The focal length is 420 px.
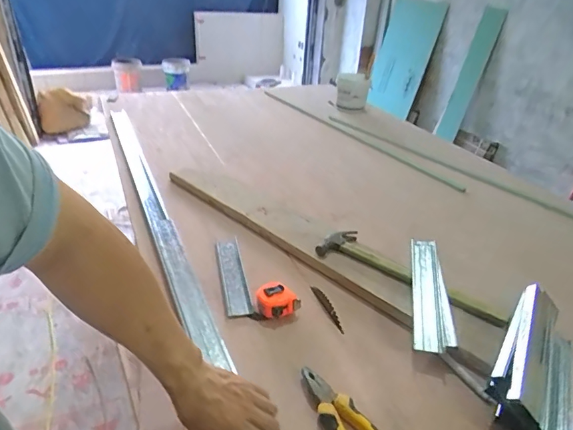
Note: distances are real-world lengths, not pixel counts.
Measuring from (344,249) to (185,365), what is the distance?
1.497 feet

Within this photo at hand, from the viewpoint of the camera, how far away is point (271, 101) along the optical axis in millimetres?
1813

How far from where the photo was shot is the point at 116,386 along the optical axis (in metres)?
1.44

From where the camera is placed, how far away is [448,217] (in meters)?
1.10

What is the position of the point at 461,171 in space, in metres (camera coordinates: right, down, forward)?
(0.551, -0.137, 1.337)

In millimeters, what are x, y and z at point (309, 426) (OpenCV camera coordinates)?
(35, 317, 638)

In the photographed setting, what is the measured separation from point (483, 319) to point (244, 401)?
0.46 m

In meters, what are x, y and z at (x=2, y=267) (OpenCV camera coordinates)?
(-0.212, 0.039, 0.317)

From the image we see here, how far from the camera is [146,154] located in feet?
4.21

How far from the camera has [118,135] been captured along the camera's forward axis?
1.40 m

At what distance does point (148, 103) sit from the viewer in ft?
5.78

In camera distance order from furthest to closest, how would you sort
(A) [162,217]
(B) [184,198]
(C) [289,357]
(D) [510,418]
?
(B) [184,198], (A) [162,217], (C) [289,357], (D) [510,418]

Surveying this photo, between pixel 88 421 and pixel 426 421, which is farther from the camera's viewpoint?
pixel 88 421

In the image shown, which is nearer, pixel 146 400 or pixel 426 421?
pixel 426 421

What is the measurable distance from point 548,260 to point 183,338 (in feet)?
2.93

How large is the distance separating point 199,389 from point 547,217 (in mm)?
1057

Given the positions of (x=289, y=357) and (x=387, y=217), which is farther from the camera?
(x=387, y=217)

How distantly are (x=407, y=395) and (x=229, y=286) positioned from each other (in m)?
0.36

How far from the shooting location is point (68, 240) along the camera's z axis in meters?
0.38

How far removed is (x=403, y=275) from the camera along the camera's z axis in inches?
31.85

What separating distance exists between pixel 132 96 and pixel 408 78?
174.7 cm

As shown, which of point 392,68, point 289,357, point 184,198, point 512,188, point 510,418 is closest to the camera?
point 510,418

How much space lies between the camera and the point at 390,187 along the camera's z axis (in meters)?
1.27
